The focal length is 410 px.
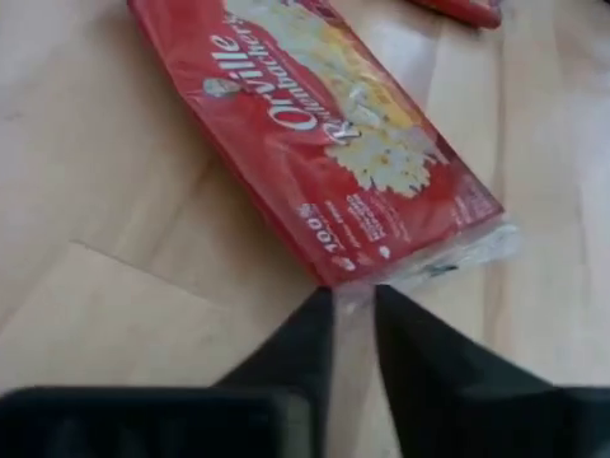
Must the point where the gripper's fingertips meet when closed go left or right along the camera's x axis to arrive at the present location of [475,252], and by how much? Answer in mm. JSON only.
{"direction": "right", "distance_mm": 55}

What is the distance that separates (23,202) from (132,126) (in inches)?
1.62

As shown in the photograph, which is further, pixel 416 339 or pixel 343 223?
pixel 343 223

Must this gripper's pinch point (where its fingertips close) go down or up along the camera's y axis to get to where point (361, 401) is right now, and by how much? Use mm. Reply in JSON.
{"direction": "down", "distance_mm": 29}

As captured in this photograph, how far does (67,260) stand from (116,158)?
0.119ft

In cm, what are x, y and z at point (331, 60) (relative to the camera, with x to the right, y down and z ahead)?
(1.0, -6.6, 16.0)

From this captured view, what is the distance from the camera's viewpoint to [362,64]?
0.545ft

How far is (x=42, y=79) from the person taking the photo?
13.3 cm

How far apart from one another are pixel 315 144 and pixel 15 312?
0.094 metres

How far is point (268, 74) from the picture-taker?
0.476 feet

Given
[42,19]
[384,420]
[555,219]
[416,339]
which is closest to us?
[416,339]

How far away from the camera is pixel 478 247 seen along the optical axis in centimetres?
16.0

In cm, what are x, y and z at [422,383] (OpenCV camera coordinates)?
(2.0, 2.6, 6.9)

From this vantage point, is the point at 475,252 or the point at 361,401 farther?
the point at 475,252

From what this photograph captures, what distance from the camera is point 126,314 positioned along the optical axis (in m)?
0.105

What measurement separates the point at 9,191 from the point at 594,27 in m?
0.456

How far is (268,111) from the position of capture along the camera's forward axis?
0.450 feet

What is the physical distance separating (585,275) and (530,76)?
14.7 centimetres

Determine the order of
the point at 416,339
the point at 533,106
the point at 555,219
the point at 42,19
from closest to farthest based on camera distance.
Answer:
the point at 416,339, the point at 42,19, the point at 555,219, the point at 533,106

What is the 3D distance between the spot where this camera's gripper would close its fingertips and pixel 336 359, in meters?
0.021

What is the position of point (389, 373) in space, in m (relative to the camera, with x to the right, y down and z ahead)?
(0.018, 0.031, 0.088)

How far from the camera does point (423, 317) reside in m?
0.083

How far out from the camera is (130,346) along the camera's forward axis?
10.2 centimetres

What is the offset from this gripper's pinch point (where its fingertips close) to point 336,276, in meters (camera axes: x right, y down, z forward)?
(-0.003, -0.005, 0.008)

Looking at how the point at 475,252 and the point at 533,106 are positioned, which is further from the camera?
the point at 533,106

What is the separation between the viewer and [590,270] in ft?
0.593

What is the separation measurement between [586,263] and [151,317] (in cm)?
18.3
